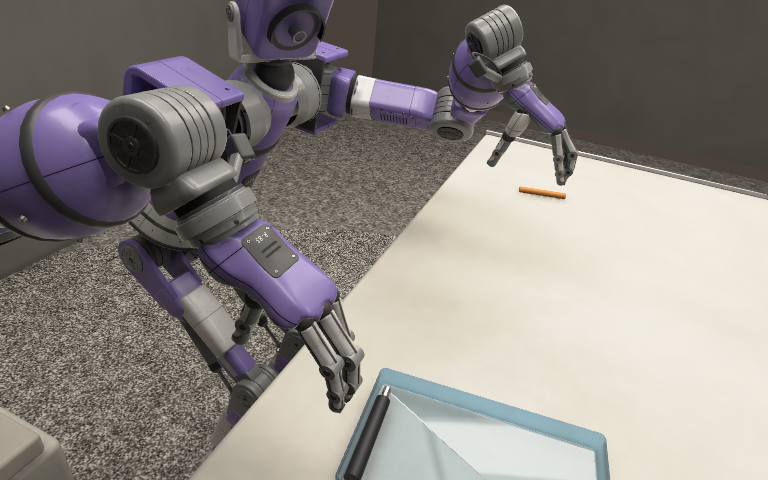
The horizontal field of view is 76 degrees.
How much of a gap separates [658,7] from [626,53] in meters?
0.406

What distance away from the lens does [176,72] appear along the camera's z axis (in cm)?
72.3

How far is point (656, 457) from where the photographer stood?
2.088ft

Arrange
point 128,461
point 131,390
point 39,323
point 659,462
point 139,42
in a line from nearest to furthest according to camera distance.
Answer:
point 659,462 → point 128,461 → point 131,390 → point 39,323 → point 139,42

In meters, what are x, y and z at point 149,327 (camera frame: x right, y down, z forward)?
(-0.920, 0.343, 1.922)

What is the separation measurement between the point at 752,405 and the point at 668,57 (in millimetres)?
4367

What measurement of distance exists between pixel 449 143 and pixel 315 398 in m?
3.600

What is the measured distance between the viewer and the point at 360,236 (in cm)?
266.2

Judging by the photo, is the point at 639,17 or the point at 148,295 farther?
the point at 639,17

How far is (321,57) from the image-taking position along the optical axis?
0.979 meters

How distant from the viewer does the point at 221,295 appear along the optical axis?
212.9cm

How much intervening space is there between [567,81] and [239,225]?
486.3 centimetres

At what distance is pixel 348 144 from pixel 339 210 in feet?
3.549

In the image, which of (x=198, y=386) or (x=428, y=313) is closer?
(x=428, y=313)

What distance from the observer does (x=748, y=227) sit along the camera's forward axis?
1259mm

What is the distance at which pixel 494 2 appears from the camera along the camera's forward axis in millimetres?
4572

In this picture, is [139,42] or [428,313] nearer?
[428,313]

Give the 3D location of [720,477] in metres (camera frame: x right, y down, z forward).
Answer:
(0.426, 0.301, 0.621)

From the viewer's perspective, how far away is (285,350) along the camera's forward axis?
1.330 m

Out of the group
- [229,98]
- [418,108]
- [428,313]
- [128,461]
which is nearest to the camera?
[229,98]

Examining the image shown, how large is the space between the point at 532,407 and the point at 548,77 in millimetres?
4575

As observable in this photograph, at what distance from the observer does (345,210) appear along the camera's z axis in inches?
113.98

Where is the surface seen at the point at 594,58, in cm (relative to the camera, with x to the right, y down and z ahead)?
(191.1, -164.8, 444.6)
